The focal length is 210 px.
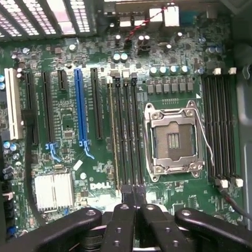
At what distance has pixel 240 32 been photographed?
26.6 centimetres

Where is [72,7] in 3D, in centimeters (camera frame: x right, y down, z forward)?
(-5.2, -11.5, 20.0)

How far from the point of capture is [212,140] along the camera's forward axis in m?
0.277

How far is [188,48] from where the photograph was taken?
10.88 inches

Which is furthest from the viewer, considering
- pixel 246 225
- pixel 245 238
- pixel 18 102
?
pixel 246 225

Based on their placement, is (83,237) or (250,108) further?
(250,108)

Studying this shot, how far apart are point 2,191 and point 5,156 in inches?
1.74

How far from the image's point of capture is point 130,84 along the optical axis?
0.879 feet

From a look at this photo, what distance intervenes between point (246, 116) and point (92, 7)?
0.752 feet

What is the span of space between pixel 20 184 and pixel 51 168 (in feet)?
0.148

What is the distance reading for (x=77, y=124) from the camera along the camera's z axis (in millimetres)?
265

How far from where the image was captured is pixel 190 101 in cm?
27.5

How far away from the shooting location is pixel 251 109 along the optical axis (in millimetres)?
264

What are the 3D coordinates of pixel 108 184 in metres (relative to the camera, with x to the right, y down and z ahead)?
(-0.022, 0.076, 0.269)

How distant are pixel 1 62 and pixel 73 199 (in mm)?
197

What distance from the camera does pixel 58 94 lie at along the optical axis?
26.5cm

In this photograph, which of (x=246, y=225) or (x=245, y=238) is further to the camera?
(x=246, y=225)

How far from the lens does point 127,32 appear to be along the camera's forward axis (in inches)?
10.59

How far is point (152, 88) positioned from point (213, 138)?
0.346 feet

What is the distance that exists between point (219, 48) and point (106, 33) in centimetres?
14.9

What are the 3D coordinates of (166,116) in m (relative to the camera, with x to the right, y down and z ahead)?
(0.052, -0.012, 0.269)

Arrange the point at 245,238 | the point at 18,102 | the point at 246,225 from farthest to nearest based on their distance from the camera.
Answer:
the point at 246,225, the point at 18,102, the point at 245,238
